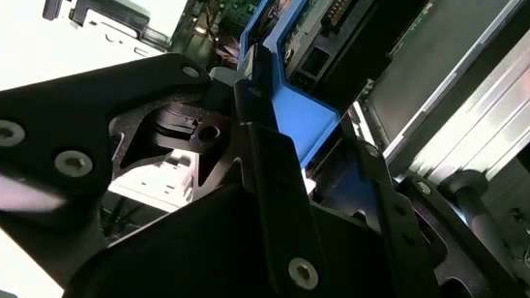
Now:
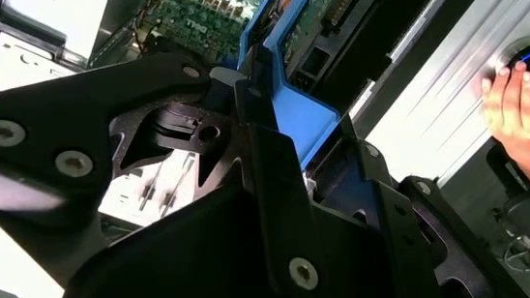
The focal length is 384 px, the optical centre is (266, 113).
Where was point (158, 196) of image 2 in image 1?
hidden
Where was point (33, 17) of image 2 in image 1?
out of view
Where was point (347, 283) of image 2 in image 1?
on the gripper
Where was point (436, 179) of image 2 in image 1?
[485, 171]
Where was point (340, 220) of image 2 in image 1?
on the gripper
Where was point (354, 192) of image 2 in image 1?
on the gripper
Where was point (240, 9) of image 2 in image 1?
out of view
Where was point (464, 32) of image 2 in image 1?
hidden
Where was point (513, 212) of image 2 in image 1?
out of view
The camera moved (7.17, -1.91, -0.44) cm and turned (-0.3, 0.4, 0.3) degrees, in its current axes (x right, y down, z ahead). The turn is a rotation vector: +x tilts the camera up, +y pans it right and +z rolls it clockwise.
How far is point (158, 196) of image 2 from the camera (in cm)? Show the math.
Same point in image 1: hidden, so can't triangulate
Depth ≈ 61.7 cm
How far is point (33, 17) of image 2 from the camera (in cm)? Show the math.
Same point in image 1: out of view, so can't triangulate
Depth ≈ 31.9 cm
